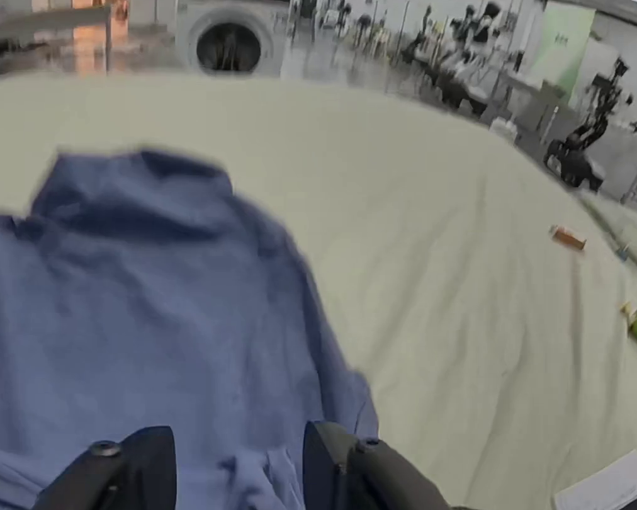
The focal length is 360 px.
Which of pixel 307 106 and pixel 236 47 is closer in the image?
pixel 307 106

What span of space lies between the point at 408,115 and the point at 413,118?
0.041ft

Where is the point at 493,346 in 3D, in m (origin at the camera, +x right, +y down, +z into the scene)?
(0.151, 0.074, 0.277)

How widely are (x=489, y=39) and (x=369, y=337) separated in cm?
493.2

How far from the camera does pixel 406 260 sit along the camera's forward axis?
1.088 ft

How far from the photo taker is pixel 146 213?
9.67 inches

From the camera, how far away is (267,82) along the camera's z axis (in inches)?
28.90

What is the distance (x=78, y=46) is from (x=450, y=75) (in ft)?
17.603

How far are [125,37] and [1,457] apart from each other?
644.6cm

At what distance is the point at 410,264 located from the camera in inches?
12.98

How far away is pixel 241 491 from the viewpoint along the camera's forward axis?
0.147 metres

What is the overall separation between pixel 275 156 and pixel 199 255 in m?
0.218

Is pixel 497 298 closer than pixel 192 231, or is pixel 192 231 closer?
pixel 192 231

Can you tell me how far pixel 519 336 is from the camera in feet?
0.968

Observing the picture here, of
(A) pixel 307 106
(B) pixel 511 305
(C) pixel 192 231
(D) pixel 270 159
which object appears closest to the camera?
(C) pixel 192 231

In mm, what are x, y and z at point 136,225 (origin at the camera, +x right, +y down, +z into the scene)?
(-136, -24, 246)

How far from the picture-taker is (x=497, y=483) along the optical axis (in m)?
0.186

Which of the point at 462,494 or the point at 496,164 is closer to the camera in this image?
the point at 462,494

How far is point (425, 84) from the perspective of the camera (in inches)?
209.41

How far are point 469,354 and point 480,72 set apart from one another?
16.992 ft

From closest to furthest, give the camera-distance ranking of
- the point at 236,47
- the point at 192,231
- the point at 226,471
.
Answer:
the point at 226,471, the point at 192,231, the point at 236,47

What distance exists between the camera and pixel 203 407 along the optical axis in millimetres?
178

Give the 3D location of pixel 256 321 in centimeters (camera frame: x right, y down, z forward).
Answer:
(-4.0, 4.4, 22.9)
